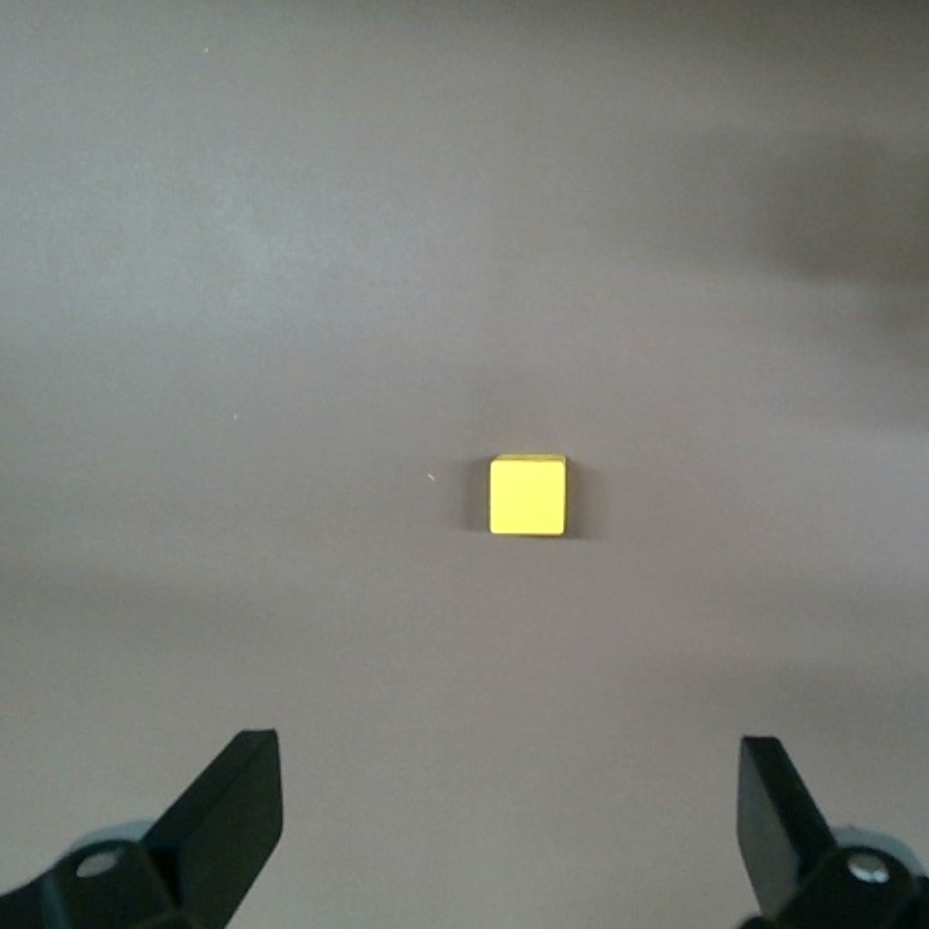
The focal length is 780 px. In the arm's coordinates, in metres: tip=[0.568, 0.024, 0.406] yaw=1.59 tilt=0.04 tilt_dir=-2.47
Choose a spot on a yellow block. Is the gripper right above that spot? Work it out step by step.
Yellow block: pixel (530, 483)
Going straight down, the gripper lands at: (560, 515)
Error right in the image ≈ -0.020 m
Error up in the image ≈ 0.021 m
Image right, in the arm's axes = (cos(yaw), sin(yaw)) = (cos(1.59), sin(1.59)) = (-0.019, 1.000)
Image up, in the arm's axes = (-sin(yaw), cos(yaw)) = (-1.000, -0.019)
Move = error right · image right + error up · image up = -0.020 · (-0.019, 1.000) + 0.021 · (-1.000, -0.019) = (-0.021, -0.020) m
New position = tip + move = (0.568, 0.024) + (-0.021, -0.020) = (0.547, 0.004) m
Distance to move = √((-0.021)² + (-0.020)²) = 0.029 m
Lined up (within 0.02 m)? 0.029 ≥ 0.02, so no
